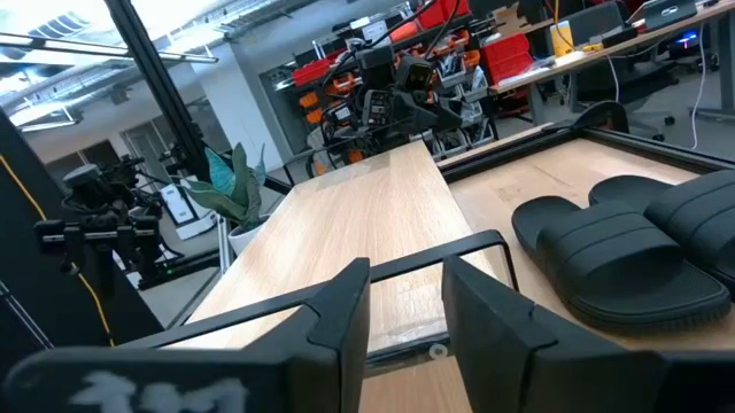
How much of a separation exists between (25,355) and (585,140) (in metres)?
2.49

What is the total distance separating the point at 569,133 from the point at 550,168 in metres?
0.12

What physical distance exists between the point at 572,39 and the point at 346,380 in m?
3.06

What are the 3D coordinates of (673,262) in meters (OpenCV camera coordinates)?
(0.233, 0.040, 0.280)

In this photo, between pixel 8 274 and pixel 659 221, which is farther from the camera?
pixel 8 274

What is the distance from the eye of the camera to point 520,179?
59.5 centimetres

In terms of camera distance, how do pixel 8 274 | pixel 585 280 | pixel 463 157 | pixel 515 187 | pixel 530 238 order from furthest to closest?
pixel 8 274
pixel 463 157
pixel 515 187
pixel 530 238
pixel 585 280

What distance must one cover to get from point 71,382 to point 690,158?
0.58m

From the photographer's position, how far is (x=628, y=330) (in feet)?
0.90

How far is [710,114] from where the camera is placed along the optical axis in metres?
2.32

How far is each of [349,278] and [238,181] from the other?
0.66m

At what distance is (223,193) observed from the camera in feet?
2.29

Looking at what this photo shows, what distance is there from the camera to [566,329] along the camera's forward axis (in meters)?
0.06

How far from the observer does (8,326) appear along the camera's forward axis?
1761 millimetres

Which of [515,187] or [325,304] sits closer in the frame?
[325,304]

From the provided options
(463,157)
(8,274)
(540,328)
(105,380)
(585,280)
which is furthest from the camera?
(8,274)

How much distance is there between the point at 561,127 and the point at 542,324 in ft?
2.33

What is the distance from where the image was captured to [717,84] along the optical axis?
2.56 metres

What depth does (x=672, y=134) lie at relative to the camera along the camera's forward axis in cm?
221.5

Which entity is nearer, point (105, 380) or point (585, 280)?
point (105, 380)

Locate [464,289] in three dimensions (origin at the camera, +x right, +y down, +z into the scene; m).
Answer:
(0.022, 0.018, 0.084)

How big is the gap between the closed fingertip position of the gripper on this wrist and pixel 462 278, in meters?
0.03

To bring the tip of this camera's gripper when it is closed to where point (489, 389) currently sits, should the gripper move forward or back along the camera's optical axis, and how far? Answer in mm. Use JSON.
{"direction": "back", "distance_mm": 36}

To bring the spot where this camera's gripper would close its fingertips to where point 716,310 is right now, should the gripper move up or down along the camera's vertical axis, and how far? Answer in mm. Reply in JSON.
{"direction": "down", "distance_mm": 52}

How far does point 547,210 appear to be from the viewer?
433 mm

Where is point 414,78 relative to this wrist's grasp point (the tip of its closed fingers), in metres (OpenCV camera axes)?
(0.060, -0.226, 0.479)

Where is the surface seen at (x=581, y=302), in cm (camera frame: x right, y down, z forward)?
(17.1, 7.5, 29.7)
